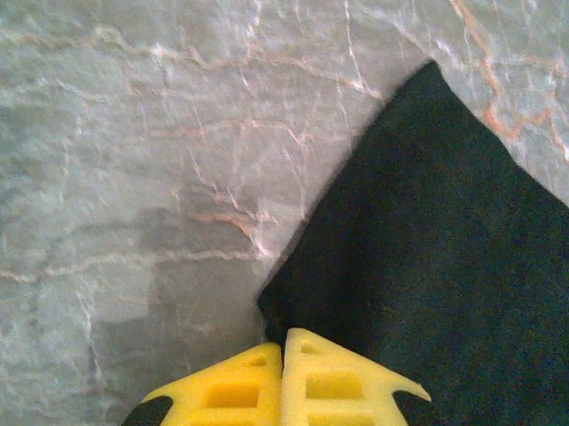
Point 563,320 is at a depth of 0.116 m.
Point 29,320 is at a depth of 0.084 m.
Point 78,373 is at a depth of 0.086 m.
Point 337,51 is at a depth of 0.103 m.
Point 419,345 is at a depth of 0.101 m.
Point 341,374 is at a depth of 0.070 m.
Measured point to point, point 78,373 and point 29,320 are 0.017 m apart.
